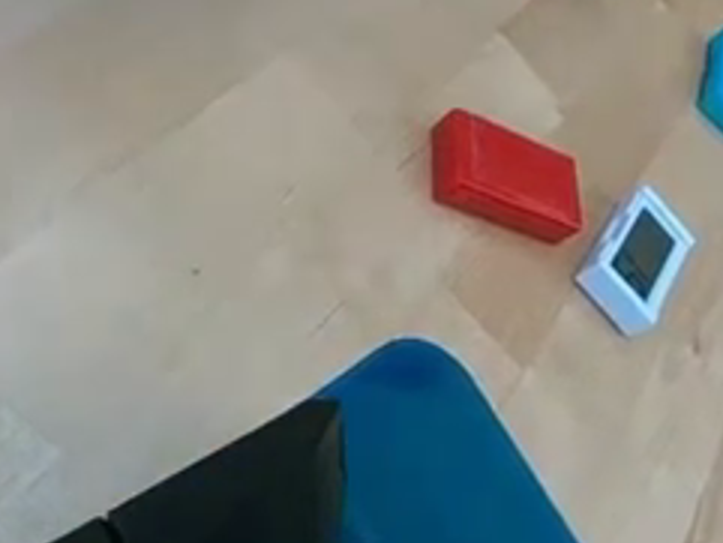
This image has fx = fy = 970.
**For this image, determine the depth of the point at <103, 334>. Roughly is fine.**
Around 0.27 metres.

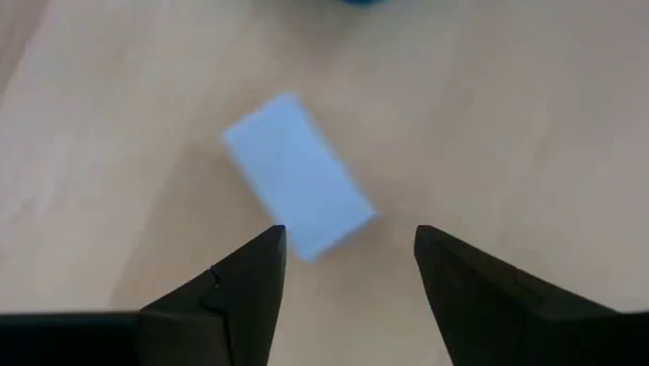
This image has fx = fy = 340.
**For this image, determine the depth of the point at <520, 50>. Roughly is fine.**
Around 0.15 metres.

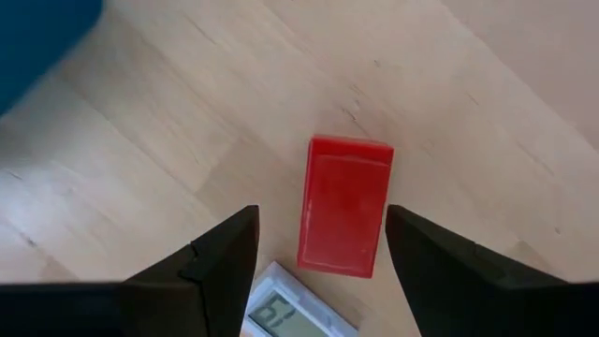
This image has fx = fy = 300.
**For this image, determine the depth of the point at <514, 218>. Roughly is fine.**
Around 0.14 metres.

